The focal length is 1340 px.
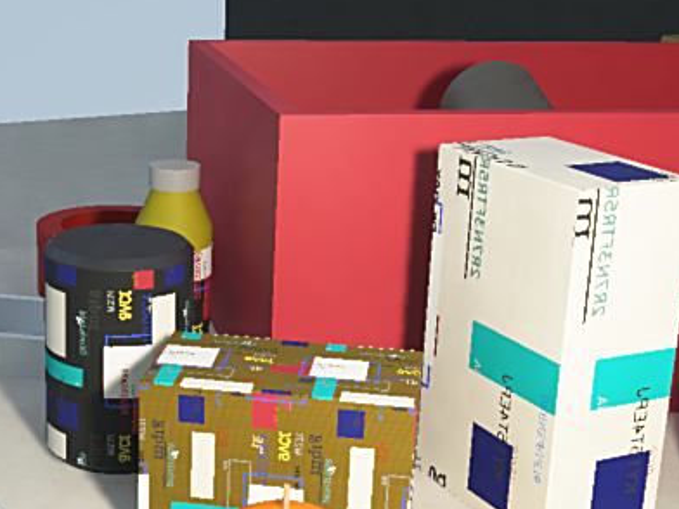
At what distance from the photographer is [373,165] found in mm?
685

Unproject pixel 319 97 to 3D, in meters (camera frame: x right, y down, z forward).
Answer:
(-0.015, -0.112, 0.968)

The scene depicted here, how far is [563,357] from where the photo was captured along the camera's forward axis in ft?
1.872

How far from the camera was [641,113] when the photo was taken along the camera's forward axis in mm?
715

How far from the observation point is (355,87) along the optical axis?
97.3 centimetres

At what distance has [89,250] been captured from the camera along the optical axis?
0.633 metres

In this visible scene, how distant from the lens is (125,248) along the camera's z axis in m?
0.639

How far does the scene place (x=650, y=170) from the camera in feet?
1.955

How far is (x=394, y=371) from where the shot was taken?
589mm

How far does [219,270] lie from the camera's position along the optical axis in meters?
0.845
